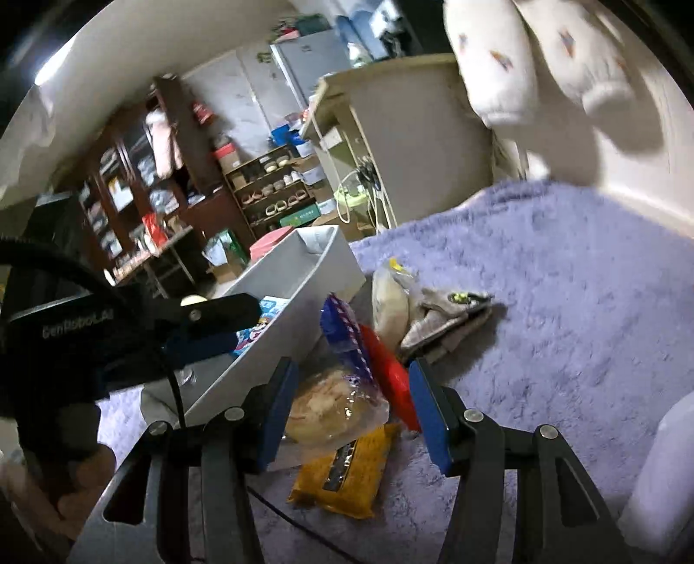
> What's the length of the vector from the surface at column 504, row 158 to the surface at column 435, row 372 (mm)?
596mm
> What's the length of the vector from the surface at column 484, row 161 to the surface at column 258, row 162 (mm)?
2070mm
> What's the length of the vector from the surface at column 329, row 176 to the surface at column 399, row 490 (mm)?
1579mm
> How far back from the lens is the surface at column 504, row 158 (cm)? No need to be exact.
53cm
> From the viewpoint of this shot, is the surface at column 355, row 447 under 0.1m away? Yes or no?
No
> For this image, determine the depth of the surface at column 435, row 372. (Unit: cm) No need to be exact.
25cm
